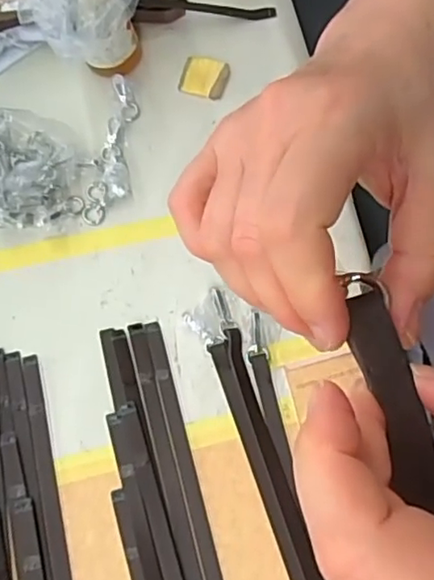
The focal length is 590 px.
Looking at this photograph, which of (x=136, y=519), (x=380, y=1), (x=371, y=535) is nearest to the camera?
(x=371, y=535)

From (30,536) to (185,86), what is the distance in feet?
1.608

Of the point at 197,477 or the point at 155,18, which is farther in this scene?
the point at 155,18

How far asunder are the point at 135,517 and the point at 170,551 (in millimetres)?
43

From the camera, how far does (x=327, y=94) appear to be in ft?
0.614

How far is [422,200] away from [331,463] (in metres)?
0.105

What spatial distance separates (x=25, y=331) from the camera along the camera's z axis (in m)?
0.615

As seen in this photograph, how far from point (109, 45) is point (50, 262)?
241 millimetres

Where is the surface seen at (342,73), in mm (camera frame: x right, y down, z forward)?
(43, -74, 197)

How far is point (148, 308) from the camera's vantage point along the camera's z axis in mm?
614

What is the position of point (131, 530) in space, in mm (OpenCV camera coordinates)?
(-78, 217, 559)

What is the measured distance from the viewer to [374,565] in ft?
0.439

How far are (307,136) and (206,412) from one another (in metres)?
0.436

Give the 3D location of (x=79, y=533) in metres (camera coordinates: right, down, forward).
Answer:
(-0.127, 0.222, 0.564)

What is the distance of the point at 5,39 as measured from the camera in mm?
675

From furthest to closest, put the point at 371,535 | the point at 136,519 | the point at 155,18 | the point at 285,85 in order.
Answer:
the point at 155,18 > the point at 136,519 > the point at 285,85 > the point at 371,535

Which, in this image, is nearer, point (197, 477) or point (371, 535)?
point (371, 535)

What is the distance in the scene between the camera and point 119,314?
24.10 inches

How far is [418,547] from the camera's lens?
0.135 metres

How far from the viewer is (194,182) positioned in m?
0.225

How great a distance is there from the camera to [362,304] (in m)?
0.204

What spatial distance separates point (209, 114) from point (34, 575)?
493mm
